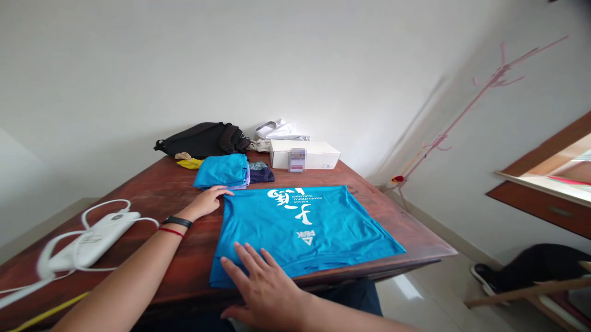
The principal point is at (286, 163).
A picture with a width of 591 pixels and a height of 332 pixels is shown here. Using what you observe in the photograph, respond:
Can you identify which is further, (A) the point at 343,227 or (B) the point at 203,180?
(B) the point at 203,180

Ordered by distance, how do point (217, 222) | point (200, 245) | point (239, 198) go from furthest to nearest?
1. point (239, 198)
2. point (217, 222)
3. point (200, 245)

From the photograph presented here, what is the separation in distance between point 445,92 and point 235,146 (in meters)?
1.612

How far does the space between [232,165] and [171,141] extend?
0.409 meters

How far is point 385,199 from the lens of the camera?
57.8 centimetres

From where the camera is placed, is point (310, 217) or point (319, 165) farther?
point (319, 165)

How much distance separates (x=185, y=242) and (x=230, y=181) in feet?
0.786

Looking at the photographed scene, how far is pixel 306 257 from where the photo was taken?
0.329 metres

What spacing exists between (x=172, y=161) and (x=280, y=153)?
53.0cm

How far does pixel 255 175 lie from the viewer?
0.612m

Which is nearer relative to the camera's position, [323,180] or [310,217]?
[310,217]

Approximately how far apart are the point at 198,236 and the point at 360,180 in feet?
2.260

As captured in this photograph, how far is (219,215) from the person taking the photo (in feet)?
1.419

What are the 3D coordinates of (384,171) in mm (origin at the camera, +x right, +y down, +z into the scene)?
(1139, 118, 1657)

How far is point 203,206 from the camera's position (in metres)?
0.386

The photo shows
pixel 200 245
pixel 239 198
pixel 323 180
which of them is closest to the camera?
pixel 200 245

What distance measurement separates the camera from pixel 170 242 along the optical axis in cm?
29.9

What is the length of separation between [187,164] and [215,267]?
0.547 metres

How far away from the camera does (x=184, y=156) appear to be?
656 millimetres

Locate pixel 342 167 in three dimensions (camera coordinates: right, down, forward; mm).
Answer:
(329, 29, 830)

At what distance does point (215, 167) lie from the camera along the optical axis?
56.5 centimetres

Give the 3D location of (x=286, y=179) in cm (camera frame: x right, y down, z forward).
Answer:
(0.2, 9.2, 63.3)

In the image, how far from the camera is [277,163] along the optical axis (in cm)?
70.0
